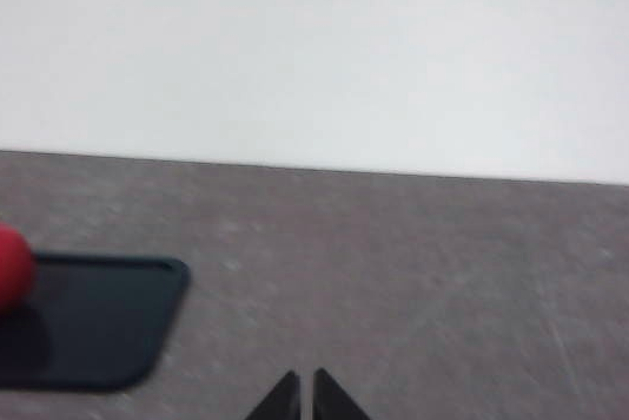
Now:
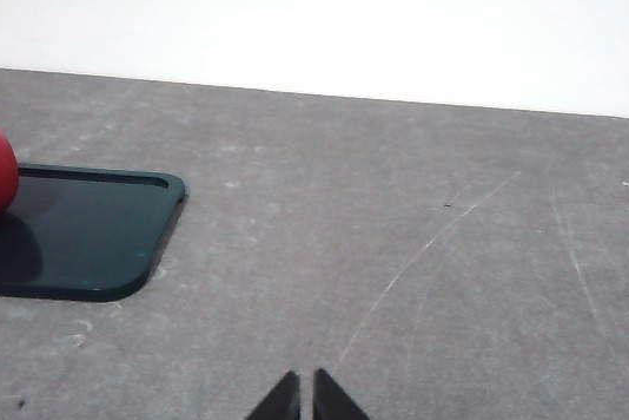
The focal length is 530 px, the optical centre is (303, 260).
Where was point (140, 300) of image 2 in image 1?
[147, 390]
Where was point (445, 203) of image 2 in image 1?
[435, 278]
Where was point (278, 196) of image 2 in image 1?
[276, 276]
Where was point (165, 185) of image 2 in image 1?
[170, 270]
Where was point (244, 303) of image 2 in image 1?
[244, 390]
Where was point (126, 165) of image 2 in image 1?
[132, 249]
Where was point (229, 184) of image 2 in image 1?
[230, 266]
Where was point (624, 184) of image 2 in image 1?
[604, 254]
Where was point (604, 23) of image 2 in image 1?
[578, 98]
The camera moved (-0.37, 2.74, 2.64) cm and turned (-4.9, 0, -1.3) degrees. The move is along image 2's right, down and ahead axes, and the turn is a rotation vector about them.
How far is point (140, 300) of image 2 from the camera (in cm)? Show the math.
Match in image 1: (147, 390)
Lens distortion: small
Without the rotation = (147, 390) rotated by (4.9, 0, 1.3) degrees = (147, 339)
Disparity in y = 339 - 300 = 39 px
Pixels from centre = 339 - 260 = 79 px
Depth = (focal length * move down - pixels from centre * move ahead) / disparity = (530 * 2.74 - 79 * 2.64) / 39 = (1452.2 - 208.56) / 39 = 1243.64 / 39 = 31.9 cm
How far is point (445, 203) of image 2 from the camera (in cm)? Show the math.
Match in image 1: (435, 278)
Lens distortion: small
Without the rotation = (435, 278) rotated by (4.9, 0, 1.3) degrees = (435, 236)
Disparity in y = 236 - 203 = 33 px
Pixels from centre = 236 - 260 = -24 px
Depth = (focal length * move down - pixels from centre * move ahead) / disparity = (530 * 2.74 - (-24) * 2.64) / 33 = (1452.2 - (-63.36)) / 33 = 1515.56 / 33 = 45.9 cm
